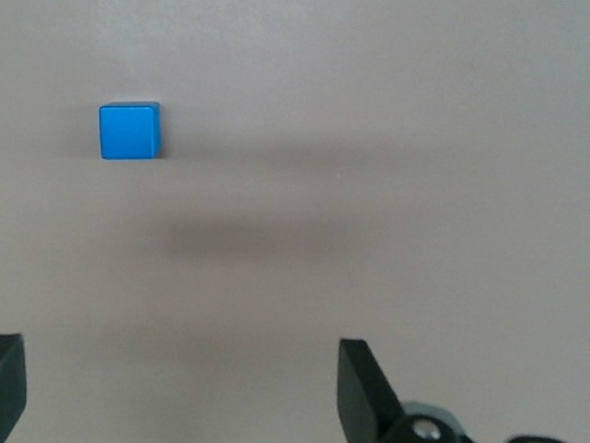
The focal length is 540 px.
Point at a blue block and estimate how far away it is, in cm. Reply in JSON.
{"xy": [127, 124], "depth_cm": 49.1}
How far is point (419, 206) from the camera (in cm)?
55.0
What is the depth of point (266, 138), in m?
0.539
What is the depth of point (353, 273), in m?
0.565
